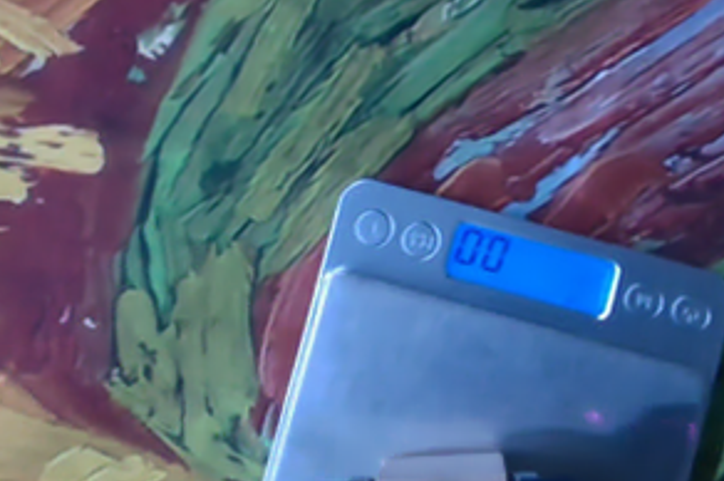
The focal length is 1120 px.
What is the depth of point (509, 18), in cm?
29.8
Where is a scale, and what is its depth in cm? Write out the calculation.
Location: (516, 338)
Edges: (304, 337), (698, 437)
Apparent size = √((698 − 304)² + (437 − 337)²) = 406 px
Real size ≈ 10.4 cm
Distance = focal length × real size / apparent size = 1120 × 10.4 / 406 = 28.7 cm
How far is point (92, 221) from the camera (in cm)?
29.9
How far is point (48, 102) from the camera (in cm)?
30.0
